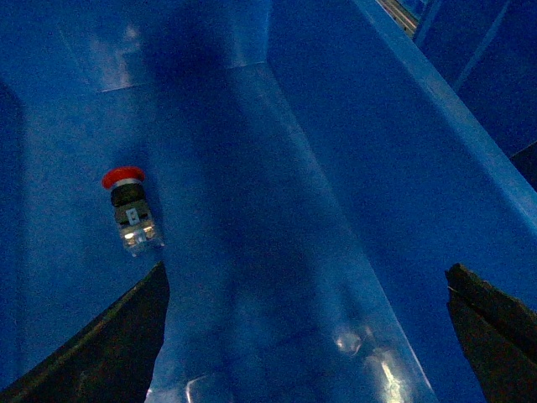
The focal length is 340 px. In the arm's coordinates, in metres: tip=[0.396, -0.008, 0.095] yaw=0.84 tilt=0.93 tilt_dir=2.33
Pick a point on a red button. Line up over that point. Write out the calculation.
Red button: pixel (130, 207)
Where the gripper would land: (267, 325)
Offset right in the image ≈ -0.122 m
Offset up in the image ≈ 0.102 m
Image right, in the arm's axes = (cos(yaw), sin(yaw)) = (cos(0.84), sin(0.84)) = (0.667, 0.745)
Image up, in the arm's axes = (-sin(yaw), cos(yaw)) = (-0.745, 0.667)
Move = offset right * image right + offset up * image up = -0.122 * (0.667, 0.745) + 0.102 * (-0.745, 0.667) = (-0.157, -0.023) m
Target = tip + move = (0.396, -0.008) + (-0.157, -0.023) = (0.239, -0.031) m
Distance to move = sqrt((-0.157)^2 + (-0.023)^2) = 0.159 m
Lined up before moving (within 0.02 m)? 0.159 >= 0.02, so no
